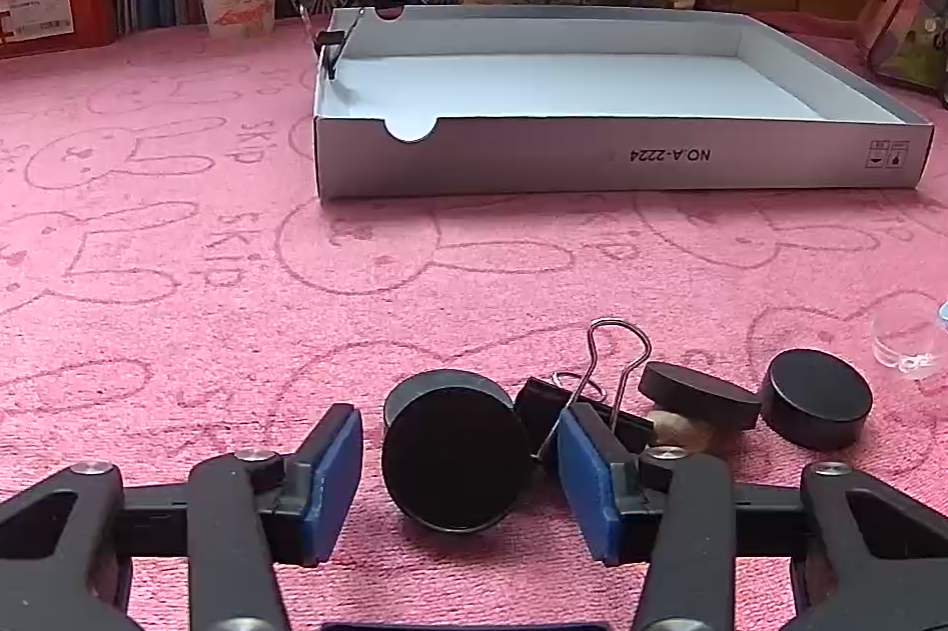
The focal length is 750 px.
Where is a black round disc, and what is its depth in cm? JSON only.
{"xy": [456, 462], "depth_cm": 15.3}
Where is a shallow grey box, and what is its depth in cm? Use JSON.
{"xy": [622, 156], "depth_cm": 30.8}
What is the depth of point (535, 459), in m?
0.168
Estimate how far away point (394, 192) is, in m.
0.305
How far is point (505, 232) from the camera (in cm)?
28.6
